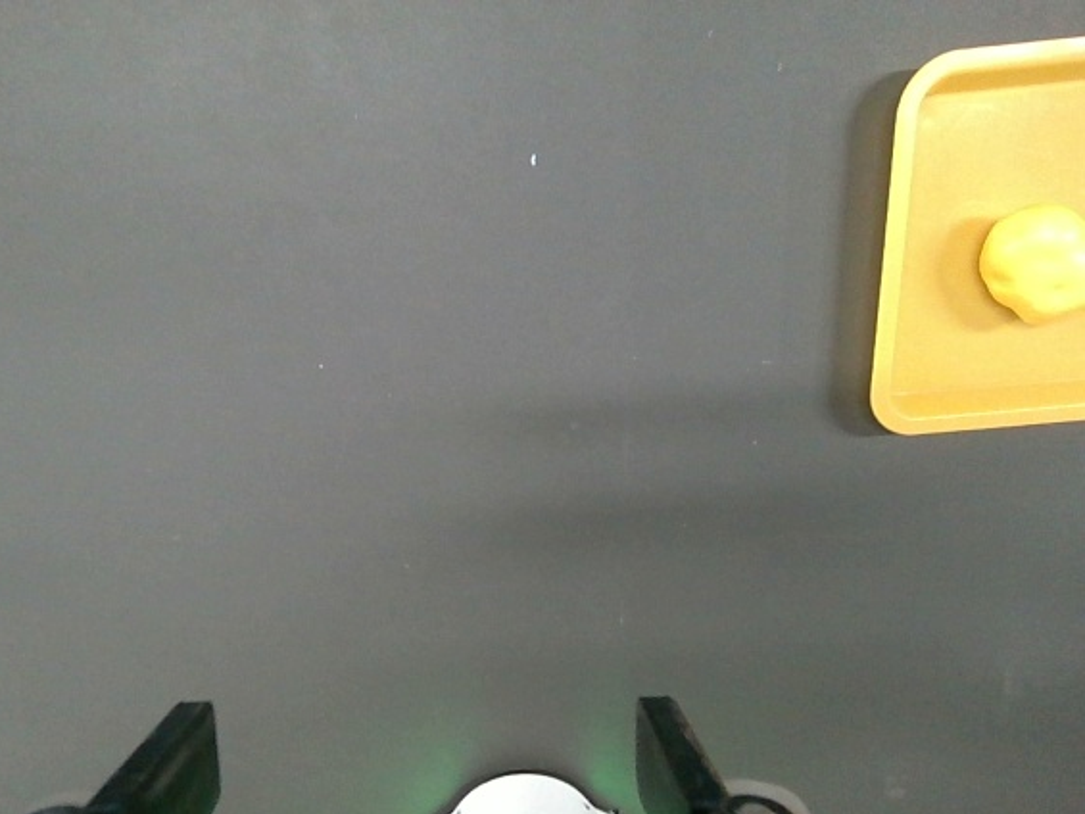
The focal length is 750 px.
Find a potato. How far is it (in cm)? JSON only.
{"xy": [1034, 265], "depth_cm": 50.3}
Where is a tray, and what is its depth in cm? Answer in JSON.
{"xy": [930, 233], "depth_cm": 53.7}
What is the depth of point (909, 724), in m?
0.687
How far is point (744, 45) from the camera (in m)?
0.499
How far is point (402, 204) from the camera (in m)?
0.533
